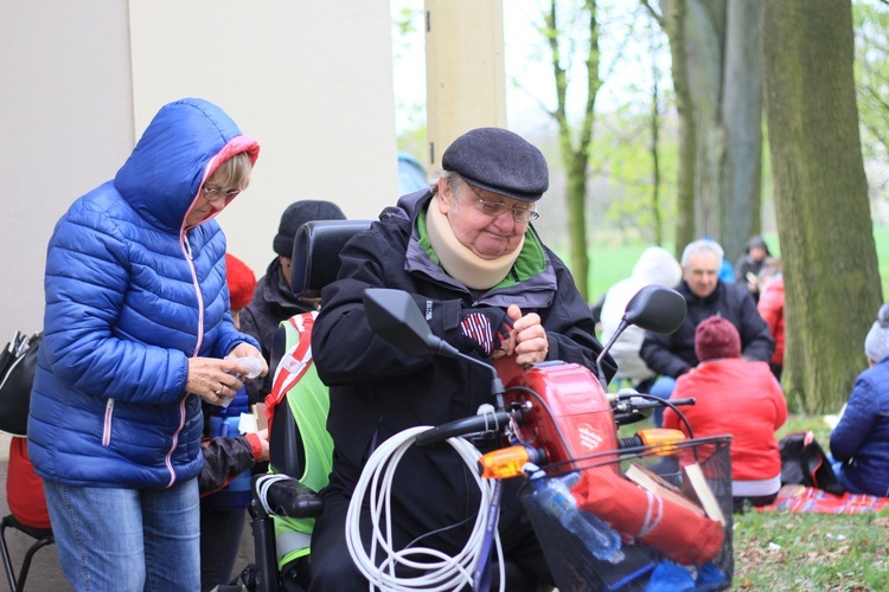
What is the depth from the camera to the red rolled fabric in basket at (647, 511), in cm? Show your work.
Edge pixels: (575, 484), (718, 555)
Actual size parallel to the image plane ≈ 34.7 cm
Apparent size = √((718 - 575)² + (555 - 484)²) = 160 px
Focal length ≈ 1130 px
Depth = focal length × actual size / apparent size = 1130 × 34.7 / 160 = 245.1 cm
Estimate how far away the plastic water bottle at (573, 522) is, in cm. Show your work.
Edge pixels: (552, 478), (609, 563)
Actual size parallel to the image plane ≈ 22.2 cm
Apparent size = √((609 - 552)² + (563 - 478)²) = 102 px
Depth = focal length × actual size / apparent size = 1130 × 22.2 / 102 = 245.9 cm
